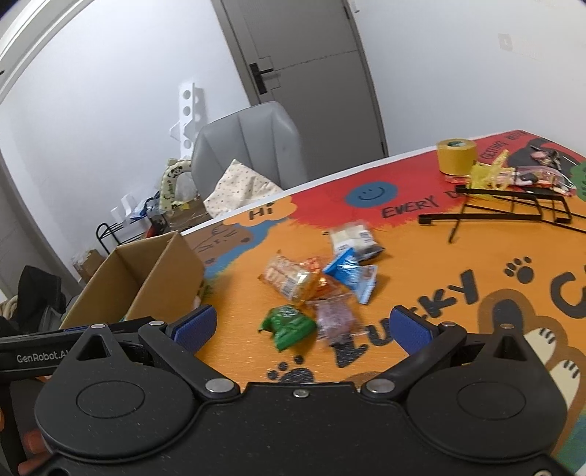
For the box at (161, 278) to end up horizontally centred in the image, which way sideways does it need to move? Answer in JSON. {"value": "right"}
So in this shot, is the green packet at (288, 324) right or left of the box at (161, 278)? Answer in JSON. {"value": "right"}
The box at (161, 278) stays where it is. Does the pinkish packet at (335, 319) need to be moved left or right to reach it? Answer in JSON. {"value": "left"}
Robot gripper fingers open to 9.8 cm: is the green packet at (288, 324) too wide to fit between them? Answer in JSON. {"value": false}
